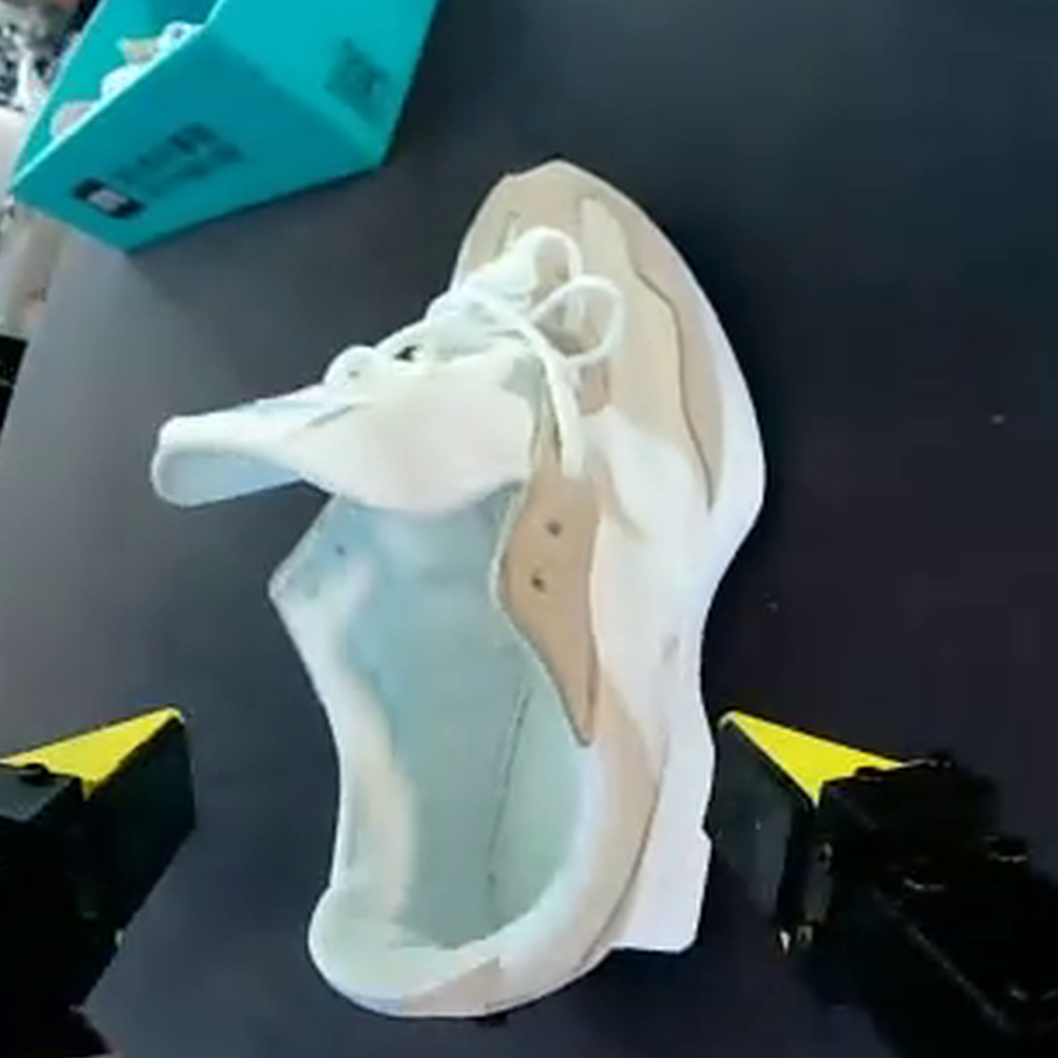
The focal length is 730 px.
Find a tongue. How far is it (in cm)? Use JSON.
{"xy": [421, 442], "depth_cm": 14.4}
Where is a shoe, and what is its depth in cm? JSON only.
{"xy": [535, 459], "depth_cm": 16.7}
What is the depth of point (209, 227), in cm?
53.2
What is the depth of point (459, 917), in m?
0.170
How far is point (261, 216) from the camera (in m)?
0.483
